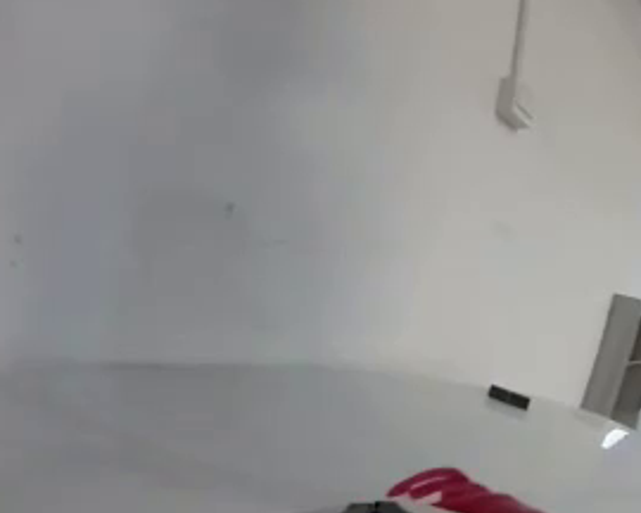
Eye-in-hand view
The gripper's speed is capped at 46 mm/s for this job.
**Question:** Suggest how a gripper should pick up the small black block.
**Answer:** Grip gently across its narrow sides.

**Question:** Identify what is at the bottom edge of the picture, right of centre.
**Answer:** It is a shiny red item with a white patch, only partly in view.

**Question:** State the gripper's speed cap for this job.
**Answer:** The gripper's speed is capped at 46 mm/s.

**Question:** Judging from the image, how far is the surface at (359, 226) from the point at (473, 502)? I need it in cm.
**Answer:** 47.1 centimeters

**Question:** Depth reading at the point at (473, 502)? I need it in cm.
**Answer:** 10.0 centimeters

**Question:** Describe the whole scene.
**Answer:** A mostly bare, pale surface meets a plain whitish wall with a few small marks on it. A few items are visible, including a small dark block, something red and white, and a white fitting on the wall. The view is tilted and slightly blurry.

